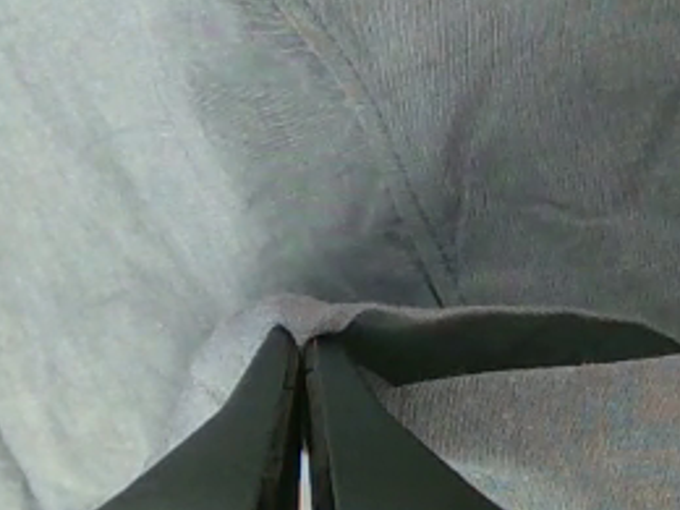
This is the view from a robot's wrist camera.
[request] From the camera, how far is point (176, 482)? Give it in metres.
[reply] 0.092 metres
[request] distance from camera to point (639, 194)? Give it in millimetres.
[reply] 219 millimetres
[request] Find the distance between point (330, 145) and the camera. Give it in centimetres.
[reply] 23.7 centimetres
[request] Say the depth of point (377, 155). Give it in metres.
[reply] 0.235 metres
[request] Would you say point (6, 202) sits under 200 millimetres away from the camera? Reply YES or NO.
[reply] NO
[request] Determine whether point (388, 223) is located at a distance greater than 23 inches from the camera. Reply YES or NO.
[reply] NO
